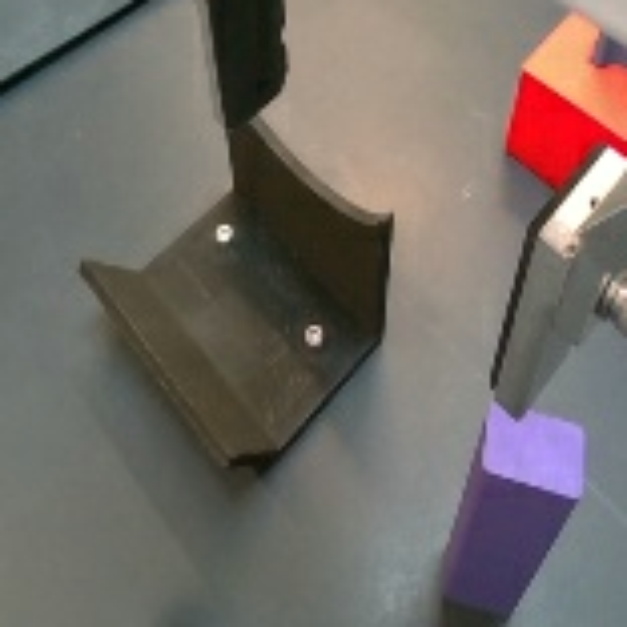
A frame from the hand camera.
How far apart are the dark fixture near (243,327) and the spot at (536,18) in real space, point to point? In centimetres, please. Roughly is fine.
Just about 30 centimetres.
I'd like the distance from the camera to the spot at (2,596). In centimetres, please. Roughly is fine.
About 29 centimetres.
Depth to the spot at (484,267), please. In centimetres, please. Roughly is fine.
Around 36 centimetres.
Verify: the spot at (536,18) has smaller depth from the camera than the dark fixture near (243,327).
no
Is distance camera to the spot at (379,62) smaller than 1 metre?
yes
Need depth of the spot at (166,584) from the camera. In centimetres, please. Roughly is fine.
Its depth is about 29 centimetres.
